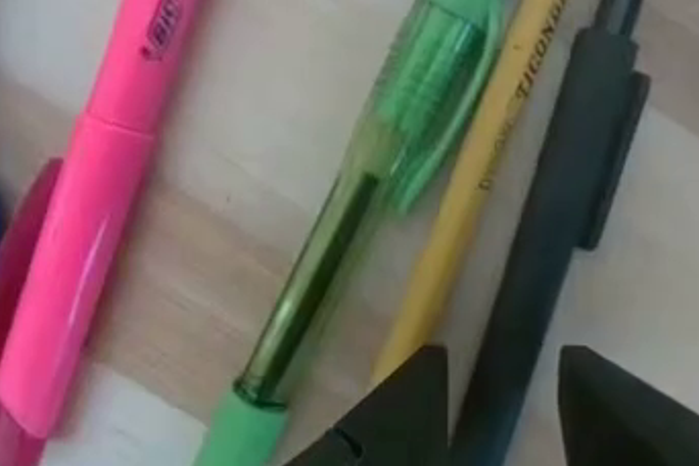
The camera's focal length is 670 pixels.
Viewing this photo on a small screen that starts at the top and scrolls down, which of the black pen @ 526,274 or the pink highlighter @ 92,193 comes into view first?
the pink highlighter

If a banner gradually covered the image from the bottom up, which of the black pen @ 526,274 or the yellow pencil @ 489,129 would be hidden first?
the black pen

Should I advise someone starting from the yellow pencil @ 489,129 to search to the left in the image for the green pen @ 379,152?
yes

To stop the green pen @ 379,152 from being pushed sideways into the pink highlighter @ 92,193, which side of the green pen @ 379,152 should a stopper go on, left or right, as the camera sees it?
left

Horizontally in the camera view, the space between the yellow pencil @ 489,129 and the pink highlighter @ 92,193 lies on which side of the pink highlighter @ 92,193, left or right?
right

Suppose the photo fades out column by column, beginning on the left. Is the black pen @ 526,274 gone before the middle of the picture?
no

